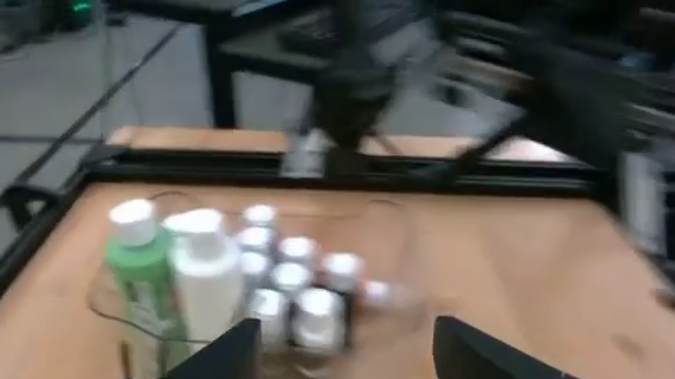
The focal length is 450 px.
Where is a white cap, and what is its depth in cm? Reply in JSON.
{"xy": [131, 215], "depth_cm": 30.2}
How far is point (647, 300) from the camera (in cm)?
47.8
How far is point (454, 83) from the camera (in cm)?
29.9
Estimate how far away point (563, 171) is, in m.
0.654
